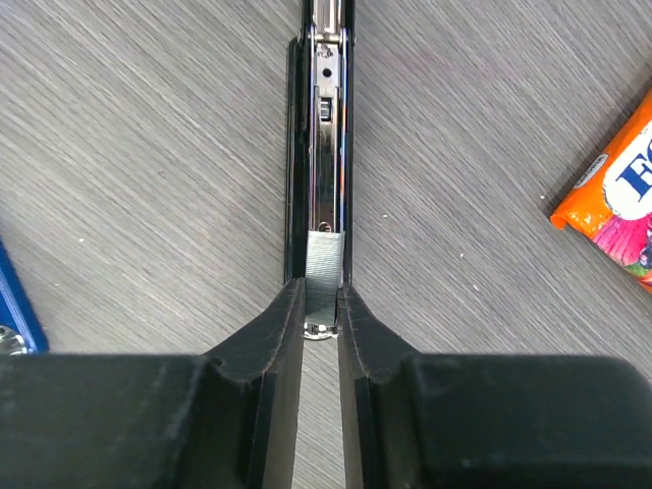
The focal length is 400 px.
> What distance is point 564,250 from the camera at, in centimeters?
23.3 cm.
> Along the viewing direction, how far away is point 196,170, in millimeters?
198 mm.
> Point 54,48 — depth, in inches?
7.1 in.
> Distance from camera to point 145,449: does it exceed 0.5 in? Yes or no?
Yes.
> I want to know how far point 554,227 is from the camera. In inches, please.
9.1 in.
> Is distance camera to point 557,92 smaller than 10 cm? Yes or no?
No.
